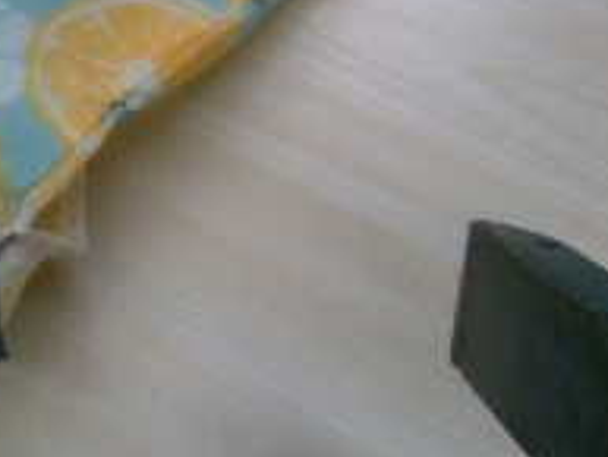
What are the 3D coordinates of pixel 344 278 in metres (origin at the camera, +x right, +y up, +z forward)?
(0.009, -0.011, 0.163)

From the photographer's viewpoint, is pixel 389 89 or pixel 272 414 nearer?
pixel 272 414

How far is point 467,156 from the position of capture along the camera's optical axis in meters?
0.19

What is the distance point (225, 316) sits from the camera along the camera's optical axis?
153 millimetres

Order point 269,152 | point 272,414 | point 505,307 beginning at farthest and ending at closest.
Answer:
point 269,152
point 272,414
point 505,307

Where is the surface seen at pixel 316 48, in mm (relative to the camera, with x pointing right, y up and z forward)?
(3, 51, 198)

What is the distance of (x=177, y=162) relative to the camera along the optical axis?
17.2cm

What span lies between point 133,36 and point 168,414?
0.298 feet

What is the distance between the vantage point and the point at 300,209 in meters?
0.17

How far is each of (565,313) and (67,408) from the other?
97 mm

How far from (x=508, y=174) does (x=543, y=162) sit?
0.01m

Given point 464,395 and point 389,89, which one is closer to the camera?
point 464,395

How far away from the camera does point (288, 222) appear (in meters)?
0.17

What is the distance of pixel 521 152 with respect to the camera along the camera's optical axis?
0.19 m

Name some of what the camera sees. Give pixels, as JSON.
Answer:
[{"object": "hem", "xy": [127, 108]}]

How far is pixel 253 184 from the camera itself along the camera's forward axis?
172 mm

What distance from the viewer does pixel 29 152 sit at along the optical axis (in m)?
0.14

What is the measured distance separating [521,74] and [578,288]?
13.3 cm
